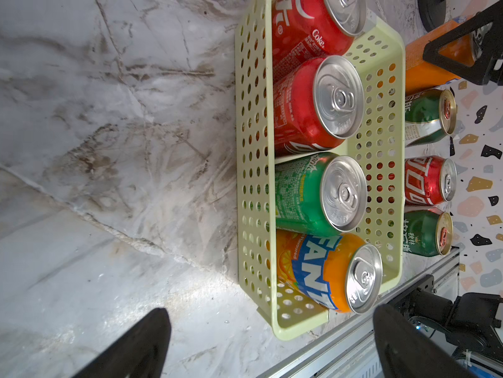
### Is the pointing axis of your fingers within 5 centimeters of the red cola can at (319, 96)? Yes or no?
No

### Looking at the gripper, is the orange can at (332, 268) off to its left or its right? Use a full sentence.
Aligning the TCP with the orange can at (332, 268) requires a shift to the right.

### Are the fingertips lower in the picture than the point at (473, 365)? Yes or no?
No.

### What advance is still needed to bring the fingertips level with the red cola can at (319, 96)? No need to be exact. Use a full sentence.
The gripper's remaining advance to be level with the red cola can at (319, 96) is 10 centimeters.

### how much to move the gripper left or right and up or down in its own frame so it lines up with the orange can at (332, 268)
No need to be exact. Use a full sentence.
To line the gripper up with the orange can at (332, 268) in its own frame, it should move 5 centimeters right and 4 centimeters down.

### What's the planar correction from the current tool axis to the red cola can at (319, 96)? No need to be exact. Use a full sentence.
To center the red cola can at (319, 96) on the tool axis, the gripper moves 3 centimeters right and 8 centimeters up.

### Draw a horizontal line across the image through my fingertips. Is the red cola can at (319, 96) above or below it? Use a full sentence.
The red cola can at (319, 96) appears above the fingertips in the image.

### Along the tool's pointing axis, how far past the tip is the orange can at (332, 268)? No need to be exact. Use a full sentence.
Measured along the approach axis, the fingertips are short of the orange can at (332, 268) by 6 centimeters.

